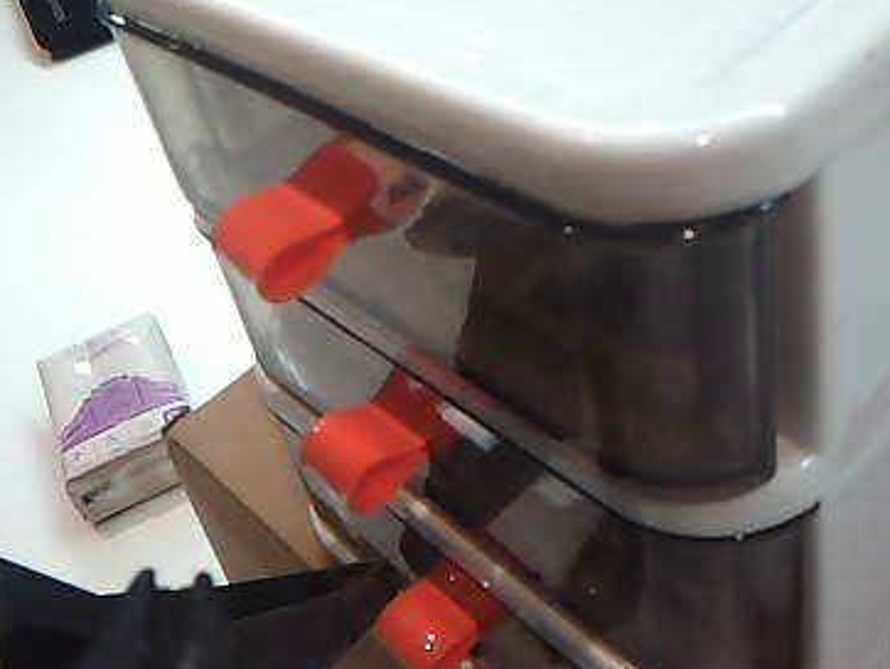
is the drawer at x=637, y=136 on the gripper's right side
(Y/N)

Y

